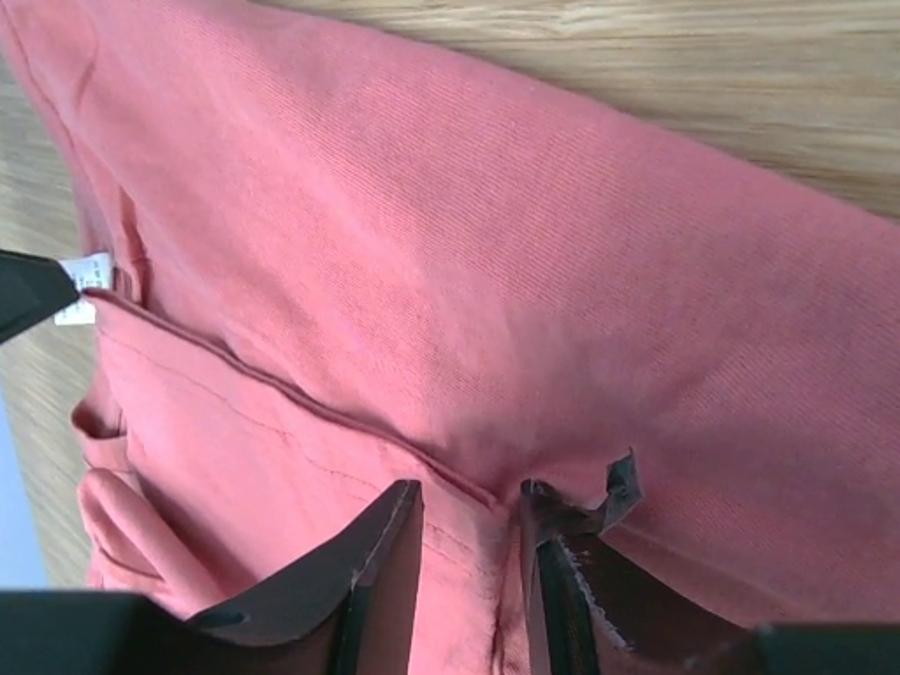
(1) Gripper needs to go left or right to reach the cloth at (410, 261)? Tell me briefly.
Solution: It's left for the cloth.
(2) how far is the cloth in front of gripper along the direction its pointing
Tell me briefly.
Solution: That'd be 2.9 centimetres.
